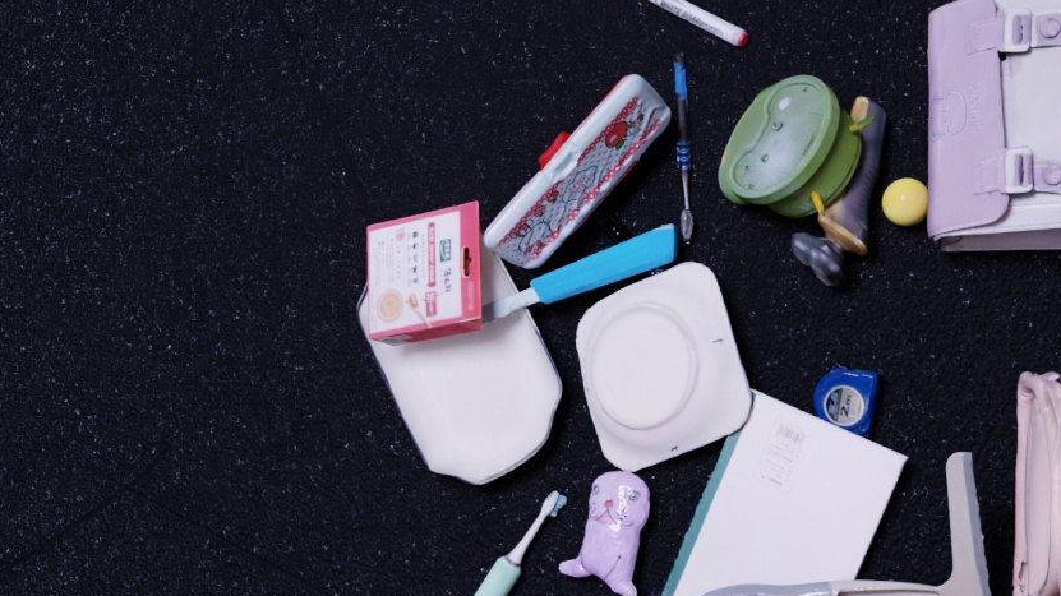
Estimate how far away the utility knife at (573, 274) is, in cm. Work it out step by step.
Edge pixels: (483, 317), (677, 240)
Real span across the line of sight ≈ 19.2 cm
Apparent span = √((677 − 483)² + (317 − 240)²) = 209 px
Focal length ≈ 1170 px
Distance from the camera = focal length × real span ÷ apparent span = 1170 × 19.2 ÷ 209 = 107.5 cm
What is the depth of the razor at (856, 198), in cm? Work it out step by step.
Edge pixels: (886, 115), (815, 276)
Real span across the line of sight ≈ 15.1 cm
Apparent span = √((886 − 815)² + (276 − 115)²) = 176 px
Distance from the camera = focal length × real span ÷ apparent span = 1170 × 15.1 ÷ 176 = 100.4 cm
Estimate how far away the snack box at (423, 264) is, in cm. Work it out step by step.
Edge pixels: (424, 212), (424, 340)
Real span across the line of sight ≈ 11.9 cm
Apparent span = 340 − 212 = 128 px
Distance from the camera = focal length × real span ÷ apparent span = 1170 × 11.9 ÷ 128 = 108.8 cm
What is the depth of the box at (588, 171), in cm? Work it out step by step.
Edge pixels: (656, 90), (503, 260)
Real span across the line of sight ≈ 20.8 cm
Apparent span = √((656 − 503)² + (260 − 90)²) = 229 px
Distance from the camera = focal length × real span ÷ apparent span = 1170 × 20.8 ÷ 229 = 106.3 cm
